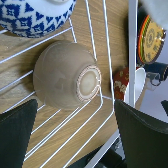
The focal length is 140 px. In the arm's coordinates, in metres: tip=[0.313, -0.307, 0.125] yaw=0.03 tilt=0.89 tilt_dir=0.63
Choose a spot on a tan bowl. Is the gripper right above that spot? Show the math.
Tan bowl: at (66, 75)
Going straight down, the gripper lands at: (49, 89)
Error right in the picture ≈ 0.018 m
Error up in the picture ≈ 0.018 m
Picture right, in the arm's axes = (cos(yaw), sin(yaw)) = (cos(0.03), sin(0.03)) = (1.000, 0.030)
Picture up, in the arm's axes = (-sin(yaw), cos(yaw)) = (-0.030, 1.000)
Move = error right · picture right + error up · picture up = 0.018 · (1.000, 0.030) + 0.018 · (-0.030, 1.000) = (0.017, 0.019) m
Target = tip + move = (0.313, -0.307) + (0.017, 0.019) = (0.330, -0.288) m
Distance to move = √(0.017² + 0.019²) = 0.025 m
Lined up (within 0.02 m)? 0.025 ≥ 0.02, so no
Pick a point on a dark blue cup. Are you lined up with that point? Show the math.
Dark blue cup: at (159, 70)
Going straight down, the gripper lands at: (49, 89)
Error right in the picture ≈ 0.431 m
Error up in the picture ≈ -0.069 m (as if seen from straight overhead; perspective puts the point's pixel above the landing spot)
Picture right, in the arm's axes = (cos(yaw), sin(yaw)) = (cos(0.03), sin(0.03)) = (1.000, 0.030)
Picture up, in the arm's axes = (-sin(yaw), cos(yaw)) = (-0.030, 1.000)
Move = error right · picture right + error up · picture up = 0.431 · (1.000, 0.030) + (-0.069) · (-0.030, 1.000) = (0.433, -0.056) m
Target = tip + move = (0.313, -0.307) + (0.433, -0.056) = (0.746, -0.363) m
Distance to move = √(0.433² + (-0.056)²) = 0.437 m
Lined up (within 0.02 m)? 0.437 ≥ 0.02, so no
